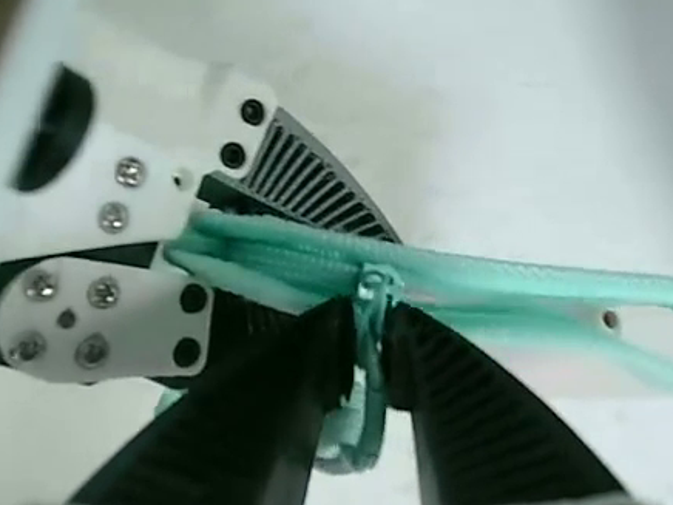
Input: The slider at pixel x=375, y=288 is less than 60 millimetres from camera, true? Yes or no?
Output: No.
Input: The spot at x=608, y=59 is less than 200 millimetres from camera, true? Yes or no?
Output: No.
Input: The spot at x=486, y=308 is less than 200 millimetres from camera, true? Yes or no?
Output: Yes.
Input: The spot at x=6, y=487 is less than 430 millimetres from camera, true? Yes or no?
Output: Yes.
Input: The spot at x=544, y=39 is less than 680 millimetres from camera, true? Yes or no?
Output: Yes.
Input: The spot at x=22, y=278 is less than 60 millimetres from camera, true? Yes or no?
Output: No.
